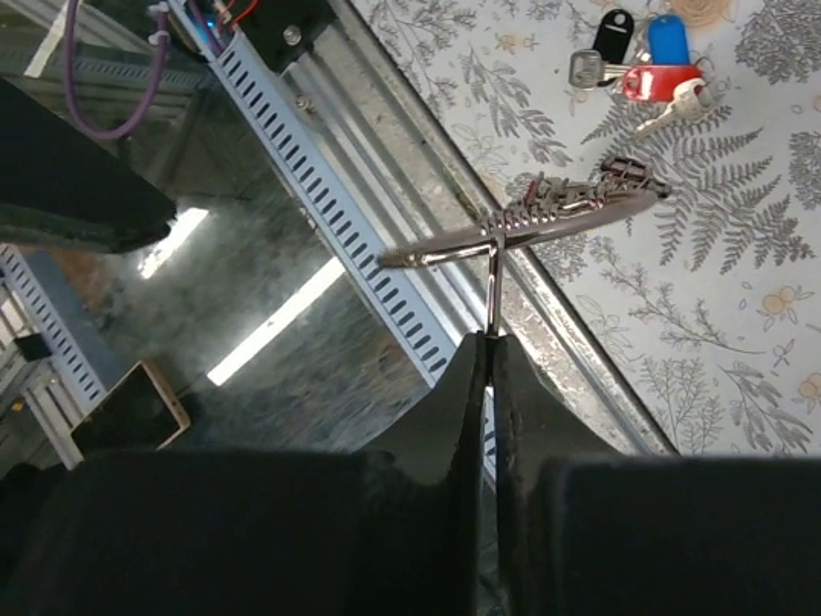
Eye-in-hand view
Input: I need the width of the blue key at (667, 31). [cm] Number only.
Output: 2
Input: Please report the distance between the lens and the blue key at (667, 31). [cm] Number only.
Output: 37
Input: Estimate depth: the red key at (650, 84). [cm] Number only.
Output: 37
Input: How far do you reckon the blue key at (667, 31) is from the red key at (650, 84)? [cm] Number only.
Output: 3
